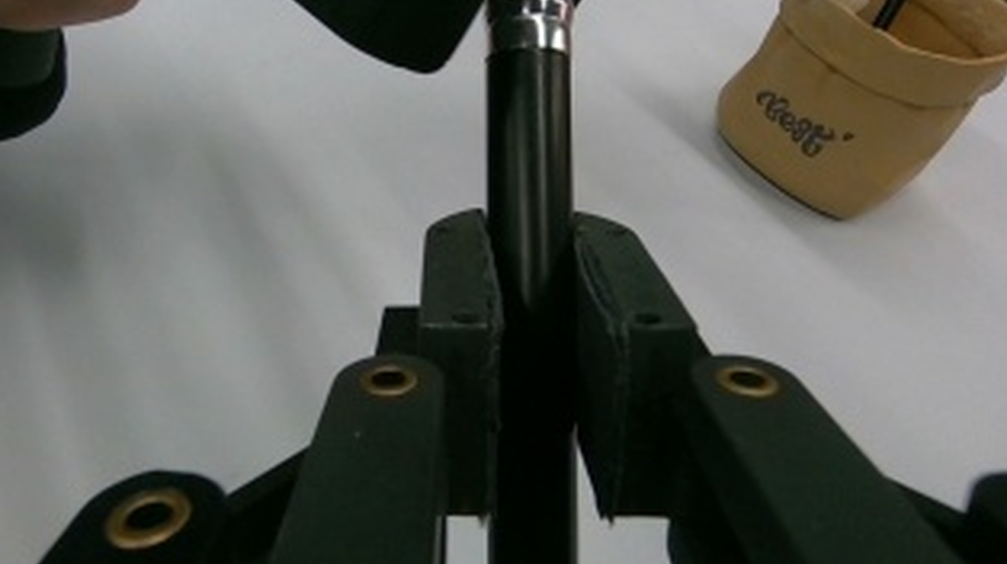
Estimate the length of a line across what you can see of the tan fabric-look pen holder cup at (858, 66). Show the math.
Physical size ≈ 7.5 cm
Edge pixels: (784, 2), (944, 141)
Size in the image = sqrt((944 - 784)^2 + (141 - 2)^2) = 212 px
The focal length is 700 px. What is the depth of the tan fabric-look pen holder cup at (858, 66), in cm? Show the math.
Distance from the camera = focal length * physical size / size in the image = 700 * 7.5 / 212 = 24.8 cm
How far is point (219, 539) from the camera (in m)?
0.055
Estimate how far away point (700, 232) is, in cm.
26.6
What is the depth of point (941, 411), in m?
0.222
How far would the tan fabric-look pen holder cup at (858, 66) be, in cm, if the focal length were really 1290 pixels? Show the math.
Distance from the camera = focal length * physical size / size in the image = 1290 * 7.5 / 212 = 45.6 cm
